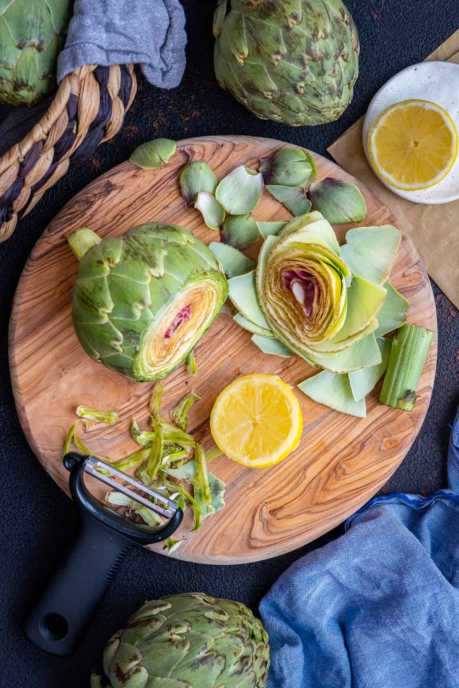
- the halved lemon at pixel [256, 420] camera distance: 62.1 cm
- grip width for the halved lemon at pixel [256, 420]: 6.0 cm
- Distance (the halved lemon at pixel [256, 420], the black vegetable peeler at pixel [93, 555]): 13.8 cm
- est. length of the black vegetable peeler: 12.6 cm
